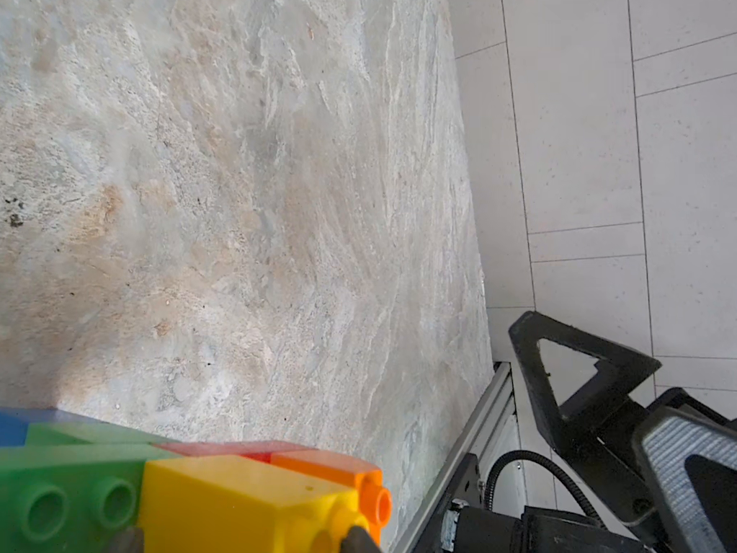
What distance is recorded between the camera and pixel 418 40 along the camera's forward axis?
0.538 meters

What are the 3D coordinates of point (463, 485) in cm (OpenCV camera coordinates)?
(9.0, 20.5, 55.1)

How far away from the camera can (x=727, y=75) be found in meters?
0.616

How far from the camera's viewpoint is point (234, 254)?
26.6 centimetres

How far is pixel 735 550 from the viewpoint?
20.7cm

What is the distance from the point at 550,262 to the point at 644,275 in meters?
0.097

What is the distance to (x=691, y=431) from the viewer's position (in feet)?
0.678

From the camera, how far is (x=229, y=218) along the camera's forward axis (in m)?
0.264

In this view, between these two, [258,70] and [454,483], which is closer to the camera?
[258,70]

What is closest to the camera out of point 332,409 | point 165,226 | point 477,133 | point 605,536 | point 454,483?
point 165,226

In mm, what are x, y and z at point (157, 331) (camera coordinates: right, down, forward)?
(-101, 25, 214)

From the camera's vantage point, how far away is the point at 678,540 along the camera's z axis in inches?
8.30

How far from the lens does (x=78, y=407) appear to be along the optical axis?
0.176 m

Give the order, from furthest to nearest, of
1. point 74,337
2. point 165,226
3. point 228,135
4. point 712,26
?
point 712,26
point 228,135
point 165,226
point 74,337

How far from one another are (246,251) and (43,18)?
14.9 cm

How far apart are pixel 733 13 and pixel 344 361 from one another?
1.764 feet

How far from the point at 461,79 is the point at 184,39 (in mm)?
525

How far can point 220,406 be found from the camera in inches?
9.89

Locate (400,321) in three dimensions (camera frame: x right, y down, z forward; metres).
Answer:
(0.023, 0.039, 0.464)

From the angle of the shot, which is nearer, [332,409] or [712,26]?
[332,409]

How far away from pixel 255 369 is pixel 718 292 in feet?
1.949

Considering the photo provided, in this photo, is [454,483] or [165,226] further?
[454,483]

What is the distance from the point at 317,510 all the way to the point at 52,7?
8.03 inches
